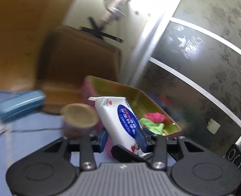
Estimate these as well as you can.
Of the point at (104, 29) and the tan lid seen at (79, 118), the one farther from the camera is the point at (104, 29).
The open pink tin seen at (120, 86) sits 0.531 m from the camera.
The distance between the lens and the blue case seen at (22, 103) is 0.214 m.
